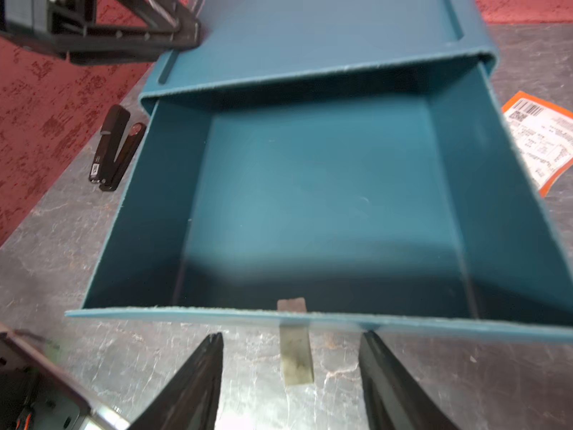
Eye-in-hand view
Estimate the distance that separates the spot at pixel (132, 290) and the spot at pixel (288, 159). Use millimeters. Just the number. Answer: 124
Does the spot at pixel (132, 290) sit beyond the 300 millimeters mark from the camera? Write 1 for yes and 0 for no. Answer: 0
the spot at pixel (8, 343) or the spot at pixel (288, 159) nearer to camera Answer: spot at pixel (288, 159)
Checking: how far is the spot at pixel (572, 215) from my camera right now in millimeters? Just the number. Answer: 271
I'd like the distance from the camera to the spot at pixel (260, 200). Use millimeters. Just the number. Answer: 169
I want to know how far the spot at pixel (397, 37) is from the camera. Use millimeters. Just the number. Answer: 128
